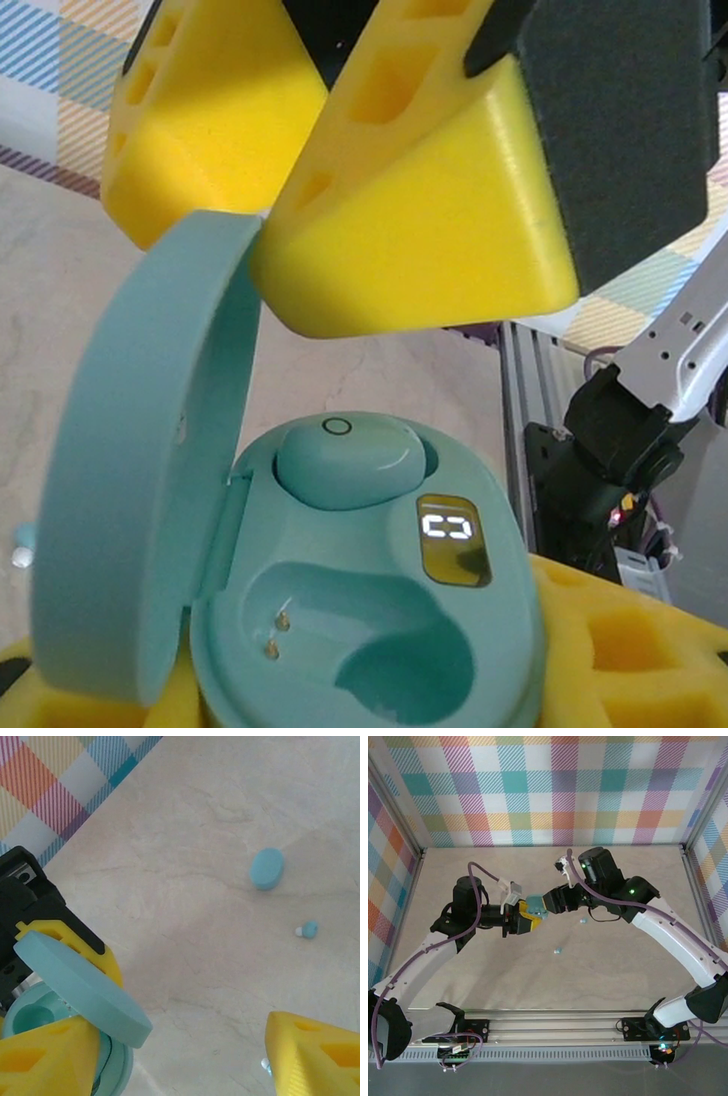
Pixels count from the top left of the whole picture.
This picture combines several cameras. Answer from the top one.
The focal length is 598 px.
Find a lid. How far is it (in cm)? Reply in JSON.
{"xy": [132, 501], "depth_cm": 4.9}
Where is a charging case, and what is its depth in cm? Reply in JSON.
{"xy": [367, 607], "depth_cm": 6.9}
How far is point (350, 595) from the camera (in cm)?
6.9
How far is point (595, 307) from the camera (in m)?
0.776
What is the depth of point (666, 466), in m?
0.455
